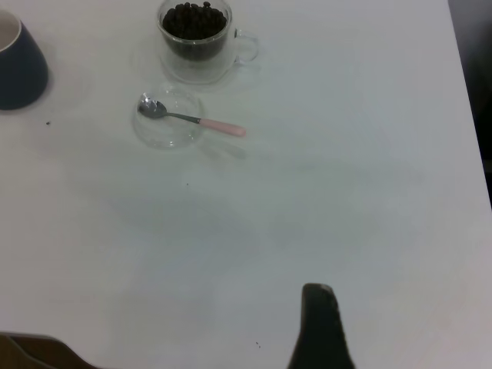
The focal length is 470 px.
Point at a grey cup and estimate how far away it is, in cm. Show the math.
Position in the image: (19, 64)
Edge pixels: (24, 26), (24, 107)
Size in pixels = 107 - 26 = 81 px
Real size ≈ 9.4 cm
Depth = focal length × real size / size in pixels = 470 × 9.4 / 81 = 54.5 cm
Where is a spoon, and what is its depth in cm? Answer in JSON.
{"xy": [191, 117], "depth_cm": 56.5}
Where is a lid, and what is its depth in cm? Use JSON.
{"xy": [167, 118], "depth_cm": 56.3}
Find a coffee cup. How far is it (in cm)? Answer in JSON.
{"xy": [196, 39], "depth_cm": 54.7}
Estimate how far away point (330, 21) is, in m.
0.65
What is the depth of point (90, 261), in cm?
47.4
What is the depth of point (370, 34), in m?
0.64
